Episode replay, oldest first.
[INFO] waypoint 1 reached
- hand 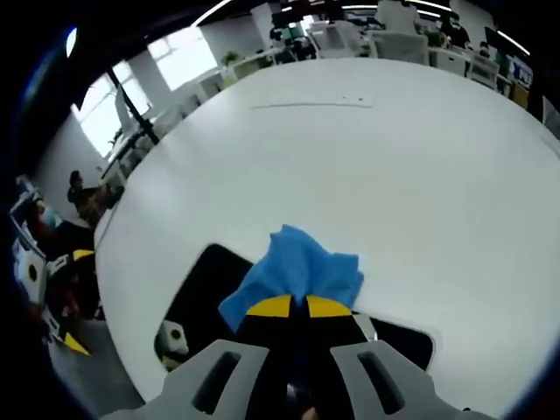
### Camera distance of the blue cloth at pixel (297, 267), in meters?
I'd say 0.117 m.

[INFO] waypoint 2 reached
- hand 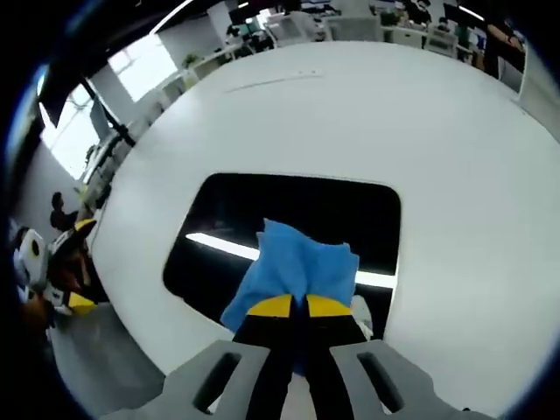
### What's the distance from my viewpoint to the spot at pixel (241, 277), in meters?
Close to 0.149 m.

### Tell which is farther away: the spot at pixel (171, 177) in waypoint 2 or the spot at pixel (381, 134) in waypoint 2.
The spot at pixel (171, 177) in waypoint 2 is further away.

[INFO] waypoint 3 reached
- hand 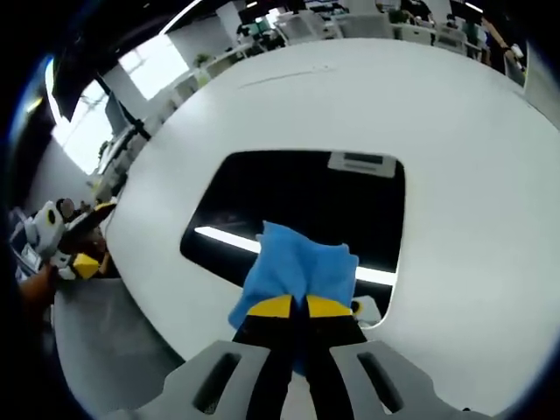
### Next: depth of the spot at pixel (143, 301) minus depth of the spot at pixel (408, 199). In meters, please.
It's 0.040 m farther away.

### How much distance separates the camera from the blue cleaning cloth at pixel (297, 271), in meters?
Roughly 0.114 m from the viewpoint.

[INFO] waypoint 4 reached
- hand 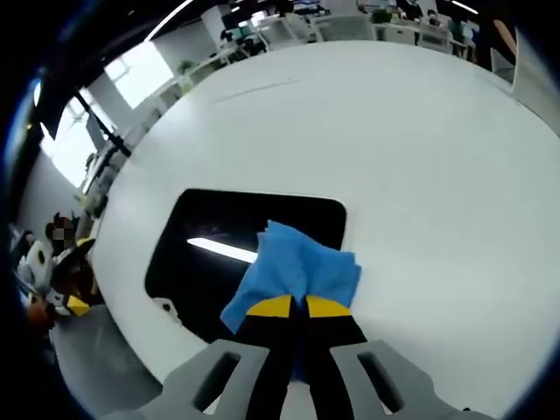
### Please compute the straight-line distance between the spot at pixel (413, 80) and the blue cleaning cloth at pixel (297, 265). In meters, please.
About 0.422 m, straight-line.

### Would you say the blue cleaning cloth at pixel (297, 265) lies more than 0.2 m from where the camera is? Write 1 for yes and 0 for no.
0

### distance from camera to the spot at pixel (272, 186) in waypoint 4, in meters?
About 0.195 m.

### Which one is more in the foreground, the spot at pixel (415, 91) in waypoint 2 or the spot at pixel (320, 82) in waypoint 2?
That would be the spot at pixel (415, 91) in waypoint 2.

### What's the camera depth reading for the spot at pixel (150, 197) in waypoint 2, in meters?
0.269 m from the camera.

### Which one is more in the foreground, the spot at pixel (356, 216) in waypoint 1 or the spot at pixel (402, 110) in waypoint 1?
That's the spot at pixel (356, 216) in waypoint 1.

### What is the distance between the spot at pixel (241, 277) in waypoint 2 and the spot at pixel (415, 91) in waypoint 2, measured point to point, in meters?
Close to 0.409 m.

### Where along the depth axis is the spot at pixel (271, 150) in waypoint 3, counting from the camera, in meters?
I'd estimate 0.222 m.

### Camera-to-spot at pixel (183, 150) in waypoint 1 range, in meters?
0.390 m or so.

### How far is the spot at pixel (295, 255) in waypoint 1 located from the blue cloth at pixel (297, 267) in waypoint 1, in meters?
Looks like 0.008 m.

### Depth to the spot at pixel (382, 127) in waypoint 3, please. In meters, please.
0.192 m from the camera.

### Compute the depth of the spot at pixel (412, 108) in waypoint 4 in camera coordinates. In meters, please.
Its depth is about 0.200 m.

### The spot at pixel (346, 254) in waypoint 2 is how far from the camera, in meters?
Maybe 0.119 m.

